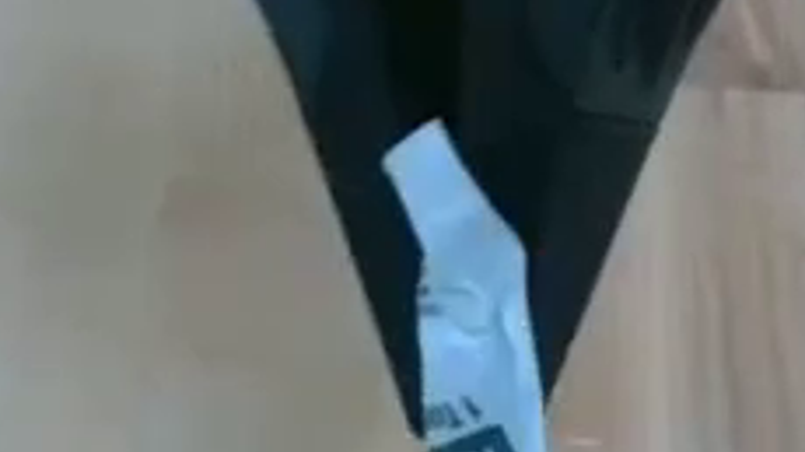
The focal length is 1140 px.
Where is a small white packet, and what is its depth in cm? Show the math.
Location: (481, 387)
Edge pixels: (420, 381), (538, 364)
Span in the image = sqrt((538 - 420)^2 + (381 - 364)^2) = 119 px
Actual span: about 1.2 cm
Distance = focal length * actual span / span in the image = 1140 * 1.2 / 119 = 11.5 cm
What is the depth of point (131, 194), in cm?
19.4
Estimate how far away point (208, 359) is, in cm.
18.7
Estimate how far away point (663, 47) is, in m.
0.11
